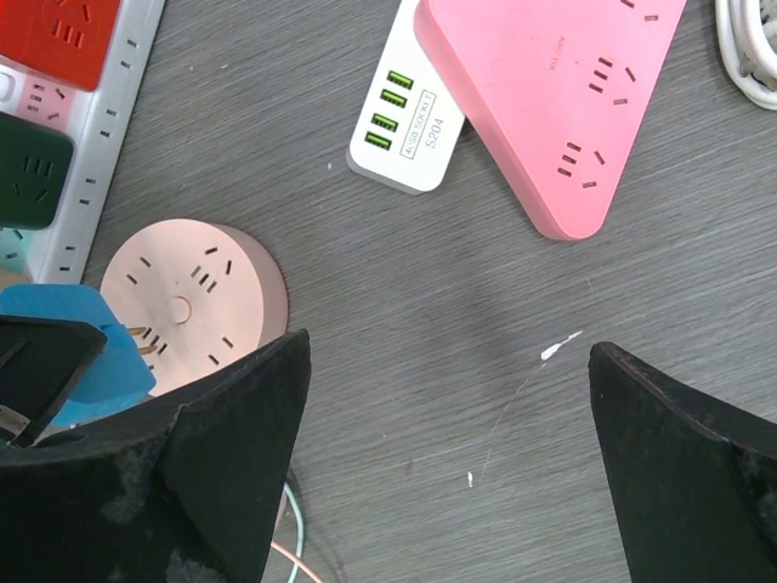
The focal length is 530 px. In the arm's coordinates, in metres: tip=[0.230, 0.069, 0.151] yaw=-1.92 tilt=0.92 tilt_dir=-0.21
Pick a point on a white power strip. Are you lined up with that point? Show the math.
White power strip: at (410, 118)
Where the gripper would land if lowered vertically: (498, 331)
Gap right in the picture ≈ -0.038 m
Gap up in the picture ≈ 0.105 m
Picture right, in the arm's axes = (cos(yaw), sin(yaw)) = (cos(-1.92), sin(-1.92)) = (-0.342, -0.940)
Picture up, in the arm's axes = (-sin(yaw), cos(yaw)) = (0.940, -0.342)
Move = gap right · picture right + gap up · picture up = -0.038 · (-0.342, -0.940) + 0.105 · (0.940, -0.342) = (0.112, 0.000) m
Goal = tip + move = (0.230, 0.069) + (0.112, 0.000) = (0.342, 0.069) m
Distance to move = √(0.112² + 0.000²) = 0.112 m
Lined up (within 0.02 m)? 0.112 ≥ 0.02, so no
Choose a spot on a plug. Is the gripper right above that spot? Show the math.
Plug: at (117, 381)
Where the gripper would land if lowered vertically: (498, 331)
Gap right in the picture ≈ -0.167 m
Gap up in the picture ≈ -0.021 m
Picture right, in the arm's axes = (cos(yaw), sin(yaw)) = (cos(-1.92), sin(-1.92)) = (-0.342, -0.940)
Picture up, in the arm's axes = (-sin(yaw), cos(yaw)) = (0.940, -0.342)
Move = gap right · picture right + gap up · picture up = -0.167 · (-0.342, -0.940) + (-0.021) · (0.940, -0.342) = (0.037, 0.164) m
Goal = tip + move = (0.230, 0.069) + (0.037, 0.164) = (0.267, 0.233) m
Distance to move = √(0.037² + 0.164²) = 0.168 m
Lined up (within 0.02 m)? 0.168 ≥ 0.02, so no
